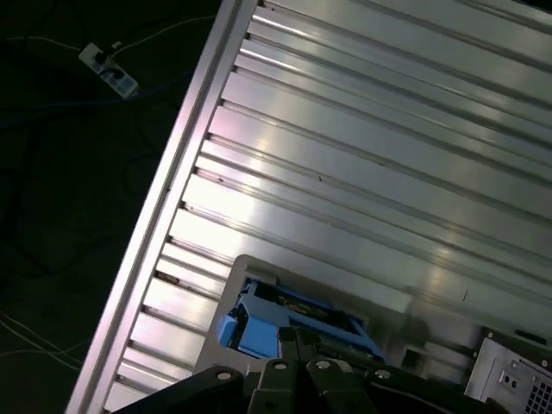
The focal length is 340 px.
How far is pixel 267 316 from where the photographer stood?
22.2cm

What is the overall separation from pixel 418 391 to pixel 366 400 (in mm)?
25

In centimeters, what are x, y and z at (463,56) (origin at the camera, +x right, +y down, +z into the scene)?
(20.4, -16.8, 36.5)

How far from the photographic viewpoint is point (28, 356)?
1188 mm

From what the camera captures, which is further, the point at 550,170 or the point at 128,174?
the point at 128,174

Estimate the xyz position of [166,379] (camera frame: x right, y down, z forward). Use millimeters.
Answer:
(-115, 180, 363)

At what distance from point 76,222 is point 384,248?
115.0 cm

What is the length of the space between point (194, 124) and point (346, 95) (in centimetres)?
16.9

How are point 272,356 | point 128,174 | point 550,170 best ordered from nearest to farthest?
1. point 272,356
2. point 550,170
3. point 128,174

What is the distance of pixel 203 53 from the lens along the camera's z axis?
14.55 inches

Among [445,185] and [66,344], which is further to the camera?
[66,344]

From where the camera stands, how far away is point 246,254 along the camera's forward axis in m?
0.362

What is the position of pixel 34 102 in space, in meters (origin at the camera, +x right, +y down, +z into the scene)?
(-0.845, -0.386, 1.187)

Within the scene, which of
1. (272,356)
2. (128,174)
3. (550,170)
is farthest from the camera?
(128,174)

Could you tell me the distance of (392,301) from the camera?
1.183ft

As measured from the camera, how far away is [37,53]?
121.0 centimetres

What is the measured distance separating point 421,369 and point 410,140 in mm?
230

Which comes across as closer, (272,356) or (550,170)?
(272,356)

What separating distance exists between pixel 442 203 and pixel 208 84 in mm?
285

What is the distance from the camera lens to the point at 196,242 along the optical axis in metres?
0.367

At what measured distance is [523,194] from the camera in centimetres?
36.1

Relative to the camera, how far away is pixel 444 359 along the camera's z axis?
358 millimetres

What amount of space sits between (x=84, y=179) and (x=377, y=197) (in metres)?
1.127
